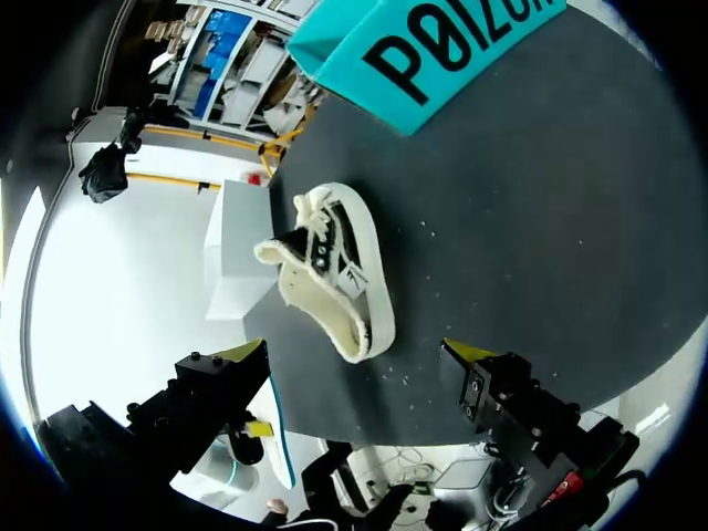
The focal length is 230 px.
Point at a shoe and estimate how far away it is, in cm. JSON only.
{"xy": [333, 267], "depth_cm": 26.5}
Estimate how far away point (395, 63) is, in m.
0.172
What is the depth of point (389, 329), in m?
0.273
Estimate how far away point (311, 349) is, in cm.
41.8
